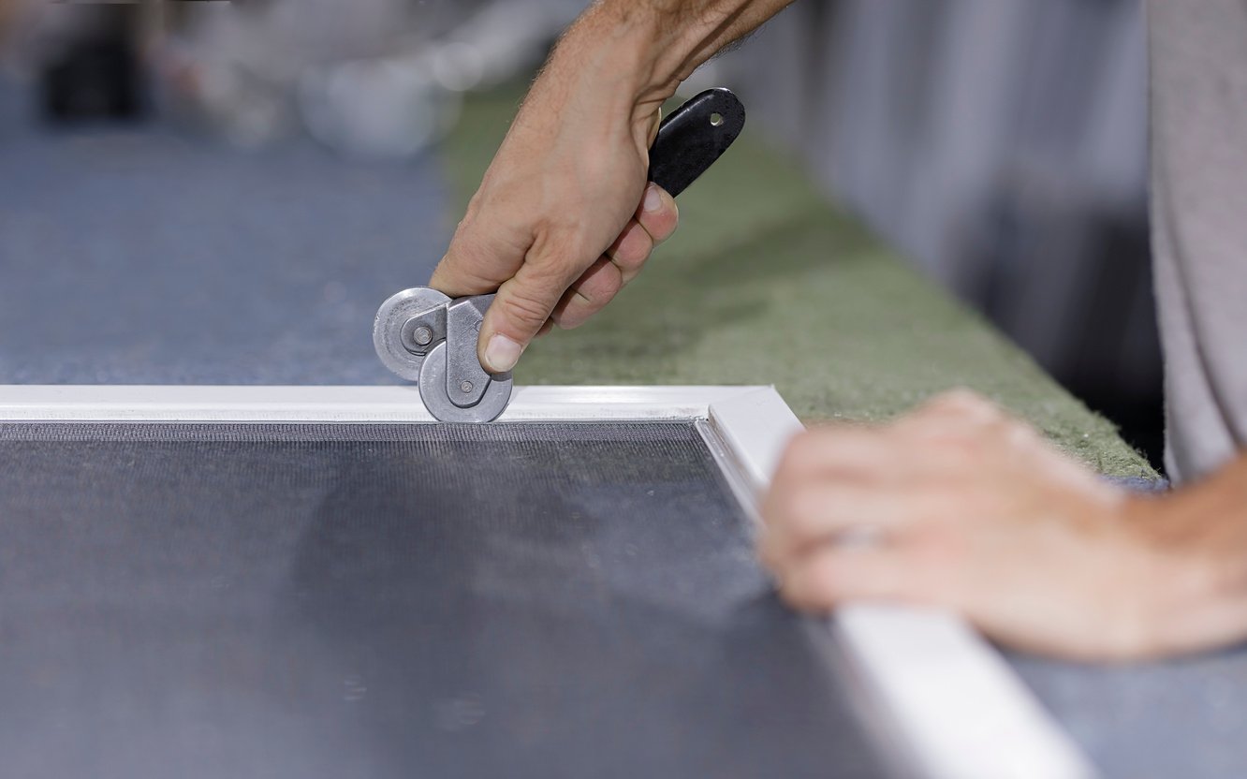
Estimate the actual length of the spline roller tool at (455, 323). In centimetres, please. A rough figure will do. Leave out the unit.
18
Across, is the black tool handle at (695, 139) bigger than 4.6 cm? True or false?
false
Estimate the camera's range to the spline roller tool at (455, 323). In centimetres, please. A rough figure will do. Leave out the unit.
69
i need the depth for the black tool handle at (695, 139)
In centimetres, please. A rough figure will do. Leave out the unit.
72
